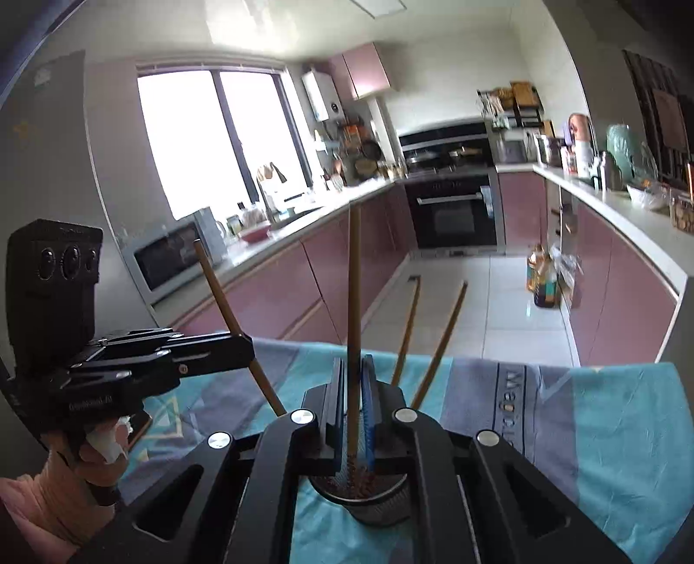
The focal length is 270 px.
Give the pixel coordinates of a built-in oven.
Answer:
[456, 212]

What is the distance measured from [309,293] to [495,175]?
1756mm

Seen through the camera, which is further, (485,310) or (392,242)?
(392,242)

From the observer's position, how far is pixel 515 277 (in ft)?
5.726

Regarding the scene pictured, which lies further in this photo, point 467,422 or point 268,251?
point 268,251

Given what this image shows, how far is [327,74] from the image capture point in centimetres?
195.7

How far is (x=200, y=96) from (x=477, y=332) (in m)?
2.391

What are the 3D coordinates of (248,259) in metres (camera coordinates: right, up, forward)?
(-0.377, 0.150, 0.942)

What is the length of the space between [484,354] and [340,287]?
85.4 cm

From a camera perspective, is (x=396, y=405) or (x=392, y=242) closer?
(x=396, y=405)

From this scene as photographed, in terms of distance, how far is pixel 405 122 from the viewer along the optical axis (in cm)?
231.1

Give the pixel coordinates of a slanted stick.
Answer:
(226, 303)

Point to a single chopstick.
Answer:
(354, 303)

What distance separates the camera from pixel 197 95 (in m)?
1.198

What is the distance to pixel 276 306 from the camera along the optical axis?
1060 mm

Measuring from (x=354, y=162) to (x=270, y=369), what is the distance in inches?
103.62

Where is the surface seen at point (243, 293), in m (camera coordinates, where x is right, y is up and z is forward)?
(-0.383, 0.023, 0.921)

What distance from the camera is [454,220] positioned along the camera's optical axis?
7.035 feet

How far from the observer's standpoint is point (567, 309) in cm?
110.6

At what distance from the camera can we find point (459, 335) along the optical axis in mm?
1426
